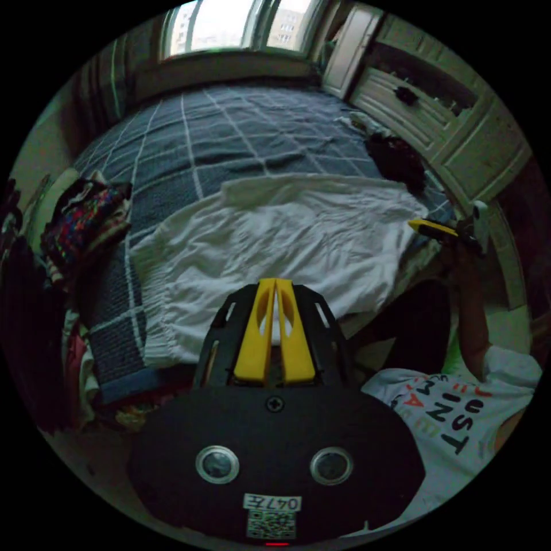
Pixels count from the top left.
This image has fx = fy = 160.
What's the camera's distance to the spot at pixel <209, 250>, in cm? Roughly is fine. 30 centimeters
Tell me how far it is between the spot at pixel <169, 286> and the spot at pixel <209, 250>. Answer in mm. 102 millimeters
